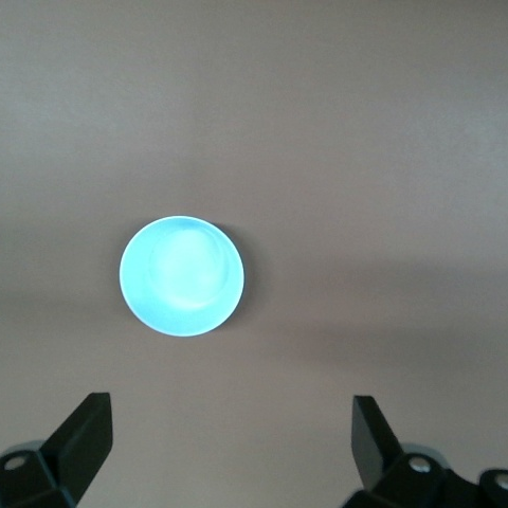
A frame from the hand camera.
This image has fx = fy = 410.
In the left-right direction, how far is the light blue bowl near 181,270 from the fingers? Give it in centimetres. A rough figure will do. left 7 cm
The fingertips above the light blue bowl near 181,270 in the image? no
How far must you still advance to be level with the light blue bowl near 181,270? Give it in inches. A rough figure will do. 11 in
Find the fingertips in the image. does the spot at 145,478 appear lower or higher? lower
